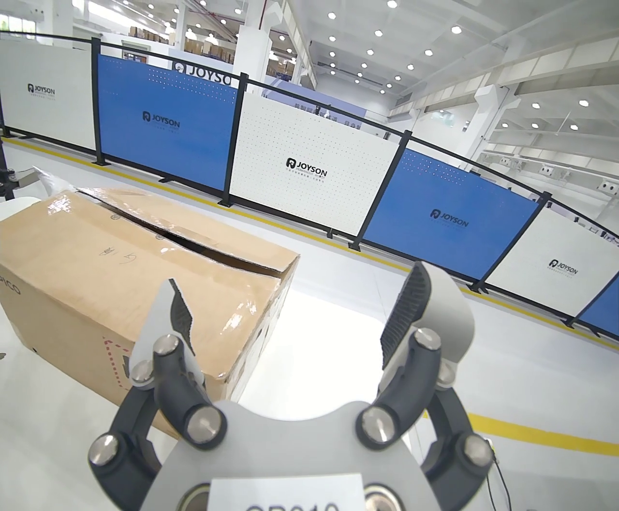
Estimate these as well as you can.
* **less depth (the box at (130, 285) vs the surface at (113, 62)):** The box at (130, 285).
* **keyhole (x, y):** Not in frame.
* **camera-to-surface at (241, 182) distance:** 2.36 meters.
